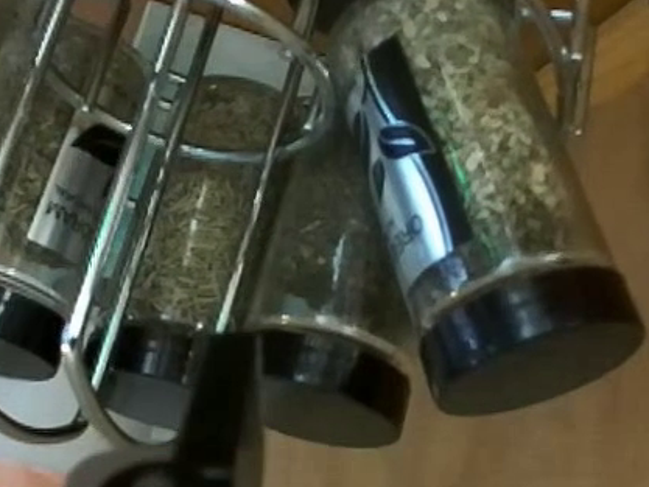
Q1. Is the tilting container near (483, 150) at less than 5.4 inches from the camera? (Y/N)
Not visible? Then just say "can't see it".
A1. N

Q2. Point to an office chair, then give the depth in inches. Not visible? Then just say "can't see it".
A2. can't see it

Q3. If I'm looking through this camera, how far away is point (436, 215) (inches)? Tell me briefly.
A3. From the viewpoint of this photo, point (436, 215) is 8.8 inches away.

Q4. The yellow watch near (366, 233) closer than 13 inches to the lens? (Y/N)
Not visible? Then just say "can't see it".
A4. can't see it

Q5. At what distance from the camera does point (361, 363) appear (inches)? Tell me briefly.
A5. From the lens, point (361, 363) is about 10.3 inches away.

